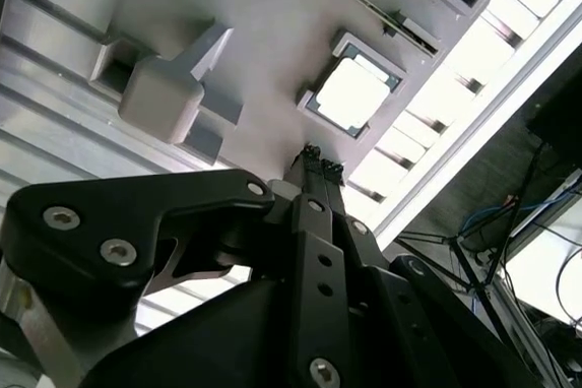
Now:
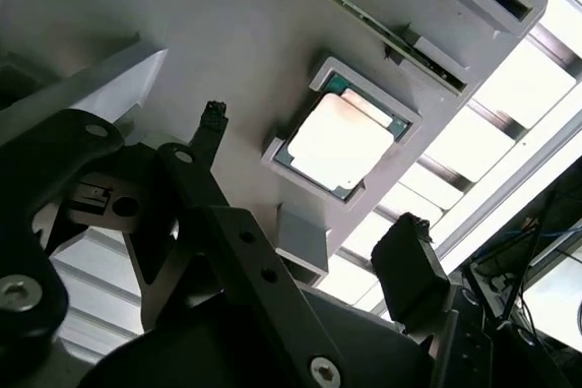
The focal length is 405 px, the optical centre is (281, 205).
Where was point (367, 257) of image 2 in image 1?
[369, 189]
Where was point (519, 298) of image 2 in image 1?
[502, 268]
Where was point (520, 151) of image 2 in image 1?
[479, 102]
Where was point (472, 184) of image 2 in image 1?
[446, 127]
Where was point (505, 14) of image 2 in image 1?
[462, 4]
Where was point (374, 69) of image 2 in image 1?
[376, 41]
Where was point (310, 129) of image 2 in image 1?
[332, 84]
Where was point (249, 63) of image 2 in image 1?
[290, 37]
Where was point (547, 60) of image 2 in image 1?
[494, 35]
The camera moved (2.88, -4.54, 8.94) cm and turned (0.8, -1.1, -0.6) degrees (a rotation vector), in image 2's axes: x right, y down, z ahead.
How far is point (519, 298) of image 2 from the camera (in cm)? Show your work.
Match in image 1: (502, 268)
Lens distortion: small
Corrected for the turn = (502, 268) rotated by (-0.8, 1.1, 0.6) degrees = (512, 277)
Disparity in y = 277 − 298 = -21 px
Pixels from centre = 277 − 205 = 72 px
Depth = (focal length × move down − pixels from centre × move ahead) ÷ disparity = (405 × (-4.54) − 72 × 8.94) ÷ (-21) = (-1838.7 − 643.68) ÷ (-21) = -2482.38 ÷ (-21) = 118.2 cm
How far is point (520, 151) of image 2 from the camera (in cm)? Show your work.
Match in image 1: (479, 102)
Lens distortion: small
Corrected for the turn = (479, 102) rotated by (-0.8, 1.1, 0.6) degrees = (489, 109)
Disparity in y = 109 − 151 = -42 px
Pixels from centre = 109 − 205 = -96 px
Depth = (focal length × move down − pixels from centre × move ahead) ÷ disparity = (405 × (-4.54) − (-96) × 8.94) ÷ (-42) = (-1838.7 − (-858.24)) ÷ (-42) = -980.46 ÷ (-42) = 23.3 cm
